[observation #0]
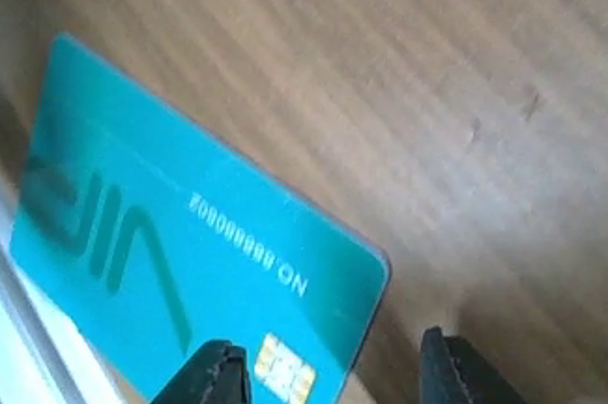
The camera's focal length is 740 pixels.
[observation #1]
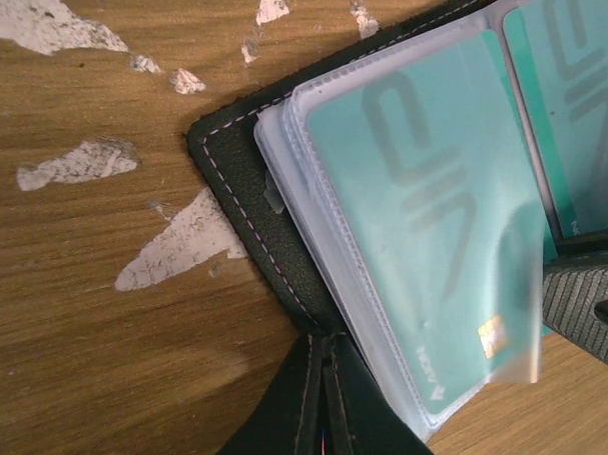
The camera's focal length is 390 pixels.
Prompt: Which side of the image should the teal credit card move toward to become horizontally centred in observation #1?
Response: Left

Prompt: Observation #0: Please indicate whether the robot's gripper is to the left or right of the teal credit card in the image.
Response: Right

